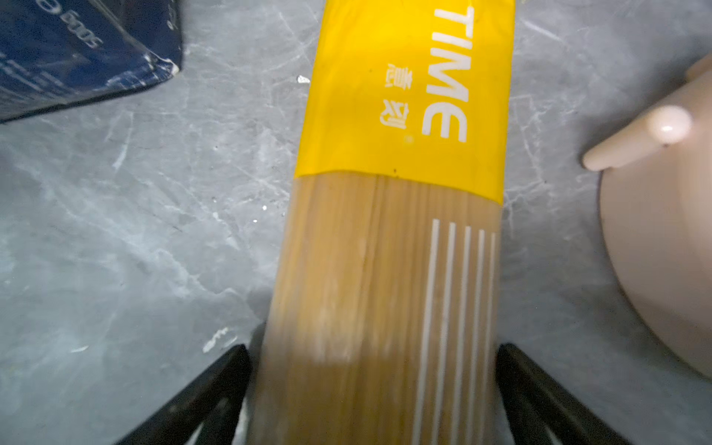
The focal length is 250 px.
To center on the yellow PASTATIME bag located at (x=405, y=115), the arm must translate right.
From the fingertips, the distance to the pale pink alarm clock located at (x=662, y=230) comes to 11 centimeters.
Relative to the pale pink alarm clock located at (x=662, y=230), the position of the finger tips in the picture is lower.
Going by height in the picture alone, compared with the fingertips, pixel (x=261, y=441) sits lower.
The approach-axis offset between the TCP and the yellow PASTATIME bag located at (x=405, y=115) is 3 centimeters.
